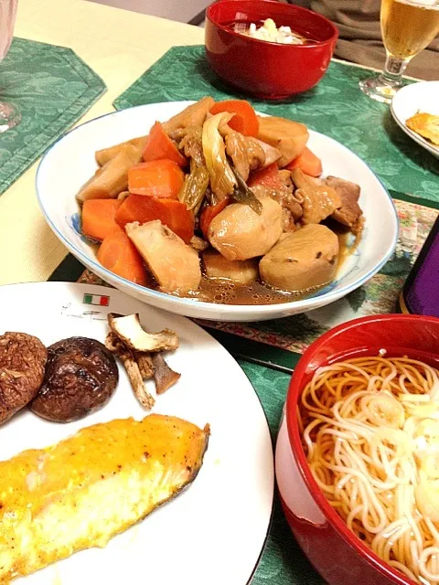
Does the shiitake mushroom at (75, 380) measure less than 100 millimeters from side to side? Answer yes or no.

yes

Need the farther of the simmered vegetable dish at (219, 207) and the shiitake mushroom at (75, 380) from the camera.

the simmered vegetable dish

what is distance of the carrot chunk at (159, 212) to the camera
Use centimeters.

54.2 centimeters

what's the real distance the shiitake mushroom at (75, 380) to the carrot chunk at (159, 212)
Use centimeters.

14.0 centimeters

